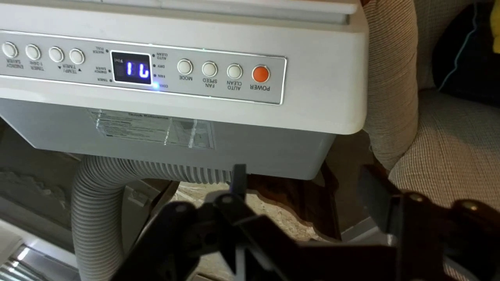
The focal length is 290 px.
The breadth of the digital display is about 40 millimeters.
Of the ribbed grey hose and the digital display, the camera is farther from the ribbed grey hose.
